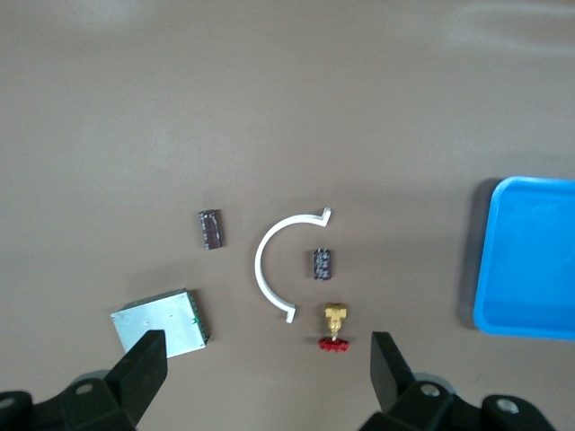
Q: Find a capacitor. Give the pixel, then the depth in m.
A: (x=323, y=264), 0.561 meters
Q: Find the depth of the point at (x=519, y=50). Give it in m.
A: 0.550
